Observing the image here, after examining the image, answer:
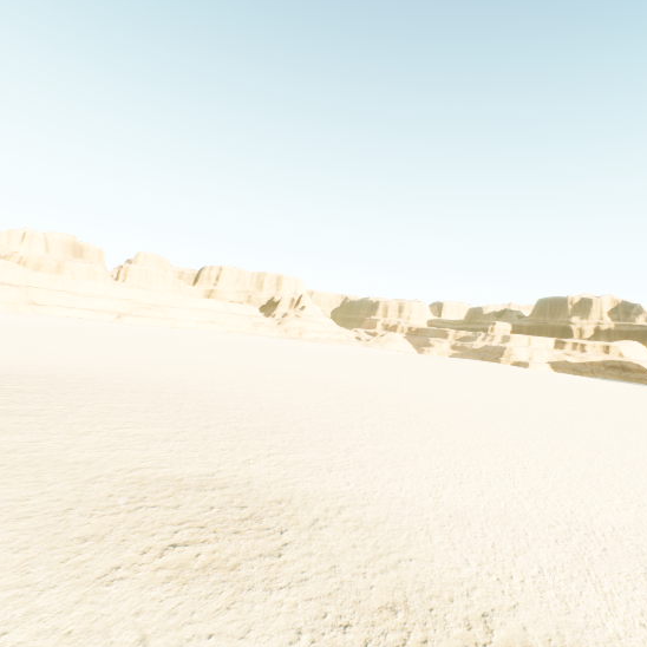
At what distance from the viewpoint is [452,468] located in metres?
12.2

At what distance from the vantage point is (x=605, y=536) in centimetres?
850

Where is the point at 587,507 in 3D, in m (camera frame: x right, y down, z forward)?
(7.36, 5.14, 10.12)

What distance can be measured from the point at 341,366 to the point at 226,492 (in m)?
34.7

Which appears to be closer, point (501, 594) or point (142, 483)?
point (501, 594)

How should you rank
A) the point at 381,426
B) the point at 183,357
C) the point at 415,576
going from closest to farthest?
1. the point at 415,576
2. the point at 381,426
3. the point at 183,357

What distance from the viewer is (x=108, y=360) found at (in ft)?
90.4

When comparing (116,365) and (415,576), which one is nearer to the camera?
(415,576)

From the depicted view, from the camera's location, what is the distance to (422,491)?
10.0m

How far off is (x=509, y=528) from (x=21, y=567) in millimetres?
9235

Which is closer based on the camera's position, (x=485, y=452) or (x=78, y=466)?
(x=78, y=466)

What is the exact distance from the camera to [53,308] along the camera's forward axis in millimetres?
75077

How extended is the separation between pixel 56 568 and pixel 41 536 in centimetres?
105

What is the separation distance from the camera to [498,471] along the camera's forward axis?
1233 cm

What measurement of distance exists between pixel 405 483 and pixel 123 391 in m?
14.2

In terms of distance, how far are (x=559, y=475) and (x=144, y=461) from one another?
43.3ft

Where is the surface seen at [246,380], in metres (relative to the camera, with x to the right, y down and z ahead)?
(-5.09, 3.92, 25.47)

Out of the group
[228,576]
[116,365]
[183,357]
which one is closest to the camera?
[228,576]

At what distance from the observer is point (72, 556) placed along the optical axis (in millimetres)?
6139

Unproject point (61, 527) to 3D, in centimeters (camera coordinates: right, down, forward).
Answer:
(-464, 366, 691)

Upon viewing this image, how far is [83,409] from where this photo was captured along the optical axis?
47.8ft

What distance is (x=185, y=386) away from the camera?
2114cm

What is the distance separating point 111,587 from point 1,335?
130ft
